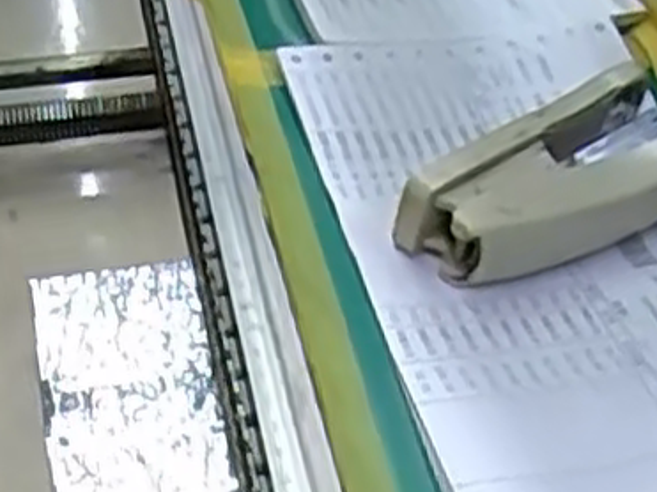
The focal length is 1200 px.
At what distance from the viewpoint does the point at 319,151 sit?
0.43 metres

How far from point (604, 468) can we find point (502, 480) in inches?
1.19

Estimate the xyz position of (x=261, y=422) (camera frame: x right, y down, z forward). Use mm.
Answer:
(-20, 53, 357)

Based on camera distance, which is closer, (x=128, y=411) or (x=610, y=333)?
(x=610, y=333)

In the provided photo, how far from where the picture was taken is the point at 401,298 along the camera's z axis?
380 mm

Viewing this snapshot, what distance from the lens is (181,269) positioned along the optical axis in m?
0.54

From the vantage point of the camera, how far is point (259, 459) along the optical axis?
34.9 centimetres

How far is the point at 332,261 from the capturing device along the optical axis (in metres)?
0.39

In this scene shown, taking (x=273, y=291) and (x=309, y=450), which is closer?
(x=309, y=450)

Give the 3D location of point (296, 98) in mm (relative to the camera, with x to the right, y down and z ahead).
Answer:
(-12, -54, 446)

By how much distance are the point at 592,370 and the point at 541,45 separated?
0.546 ft

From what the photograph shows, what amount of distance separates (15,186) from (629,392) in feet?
1.18

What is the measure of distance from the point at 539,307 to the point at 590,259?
0.03m

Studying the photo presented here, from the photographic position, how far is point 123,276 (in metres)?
0.54

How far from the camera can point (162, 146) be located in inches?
24.22

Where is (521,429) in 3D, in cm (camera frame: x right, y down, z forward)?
(5.4, 5.2, 33.9)

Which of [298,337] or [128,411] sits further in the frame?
[128,411]

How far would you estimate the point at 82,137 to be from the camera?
0.60 meters

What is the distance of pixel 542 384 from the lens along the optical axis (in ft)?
1.17

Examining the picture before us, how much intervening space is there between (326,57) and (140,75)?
0.18 m

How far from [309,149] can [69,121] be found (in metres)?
0.21

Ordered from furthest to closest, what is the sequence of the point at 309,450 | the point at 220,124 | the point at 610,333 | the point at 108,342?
the point at 108,342 > the point at 220,124 > the point at 610,333 > the point at 309,450

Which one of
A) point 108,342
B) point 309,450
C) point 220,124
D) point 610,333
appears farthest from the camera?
point 108,342
